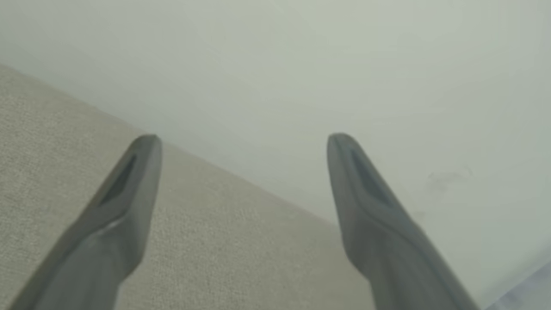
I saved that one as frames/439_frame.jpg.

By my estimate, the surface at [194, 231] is 38.0 centimetres from the camera.
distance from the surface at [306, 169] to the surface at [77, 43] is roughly 42.7 centimetres
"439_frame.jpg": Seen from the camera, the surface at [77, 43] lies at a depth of 53.6 centimetres.
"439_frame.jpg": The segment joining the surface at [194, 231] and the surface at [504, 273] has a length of 102.0 centimetres.
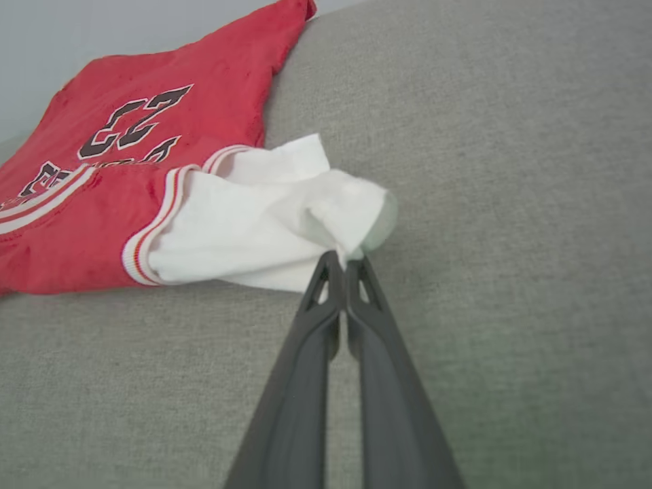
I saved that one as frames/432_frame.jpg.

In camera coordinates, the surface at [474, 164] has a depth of 15.8 centimetres.
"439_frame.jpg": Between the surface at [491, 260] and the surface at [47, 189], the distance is 106.4 centimetres.
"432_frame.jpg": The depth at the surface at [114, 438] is 15.0 centimetres.
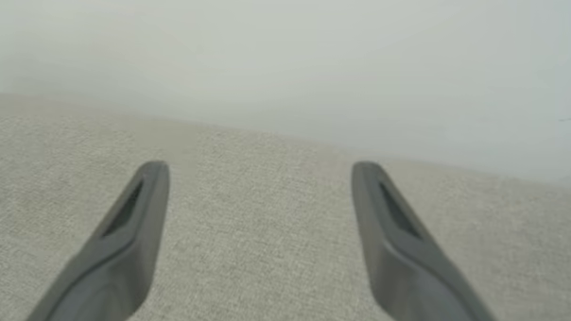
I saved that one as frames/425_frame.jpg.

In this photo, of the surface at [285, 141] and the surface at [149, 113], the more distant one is the surface at [149, 113].
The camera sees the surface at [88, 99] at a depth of 67.5 centimetres.
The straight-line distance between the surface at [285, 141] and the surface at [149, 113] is 31.4 centimetres.
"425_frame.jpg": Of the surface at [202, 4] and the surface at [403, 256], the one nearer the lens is the surface at [403, 256].
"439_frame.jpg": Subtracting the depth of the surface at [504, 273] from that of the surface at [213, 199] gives -67.8 centimetres.
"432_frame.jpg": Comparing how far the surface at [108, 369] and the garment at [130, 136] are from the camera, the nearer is the surface at [108, 369].
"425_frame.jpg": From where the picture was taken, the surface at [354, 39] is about 48.3 centimetres away.
